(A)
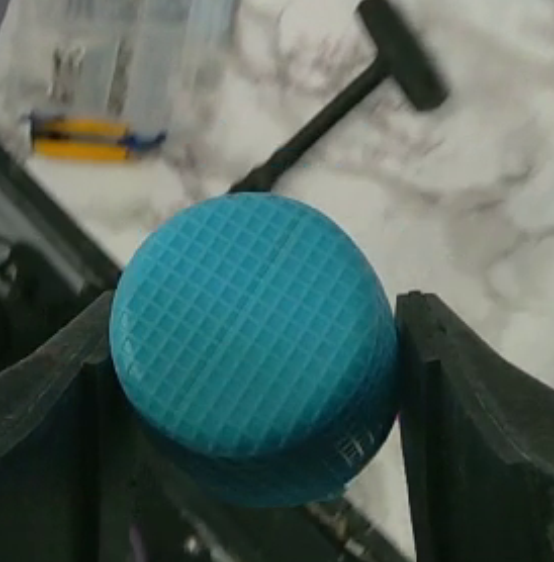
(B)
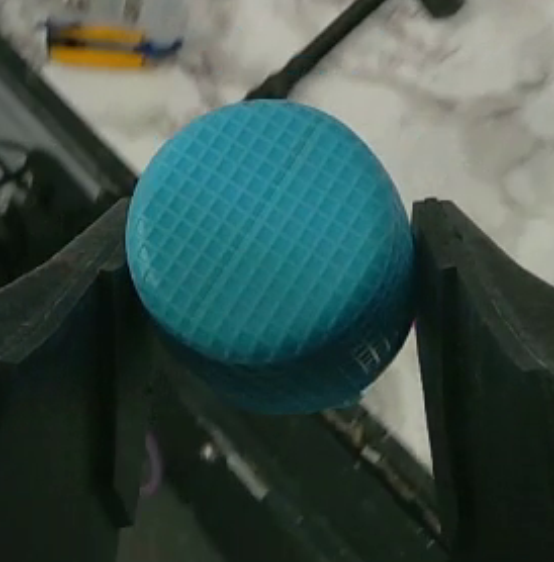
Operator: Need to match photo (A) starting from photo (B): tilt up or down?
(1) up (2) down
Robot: (1) up
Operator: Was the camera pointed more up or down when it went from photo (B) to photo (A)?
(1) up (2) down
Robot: (1) up
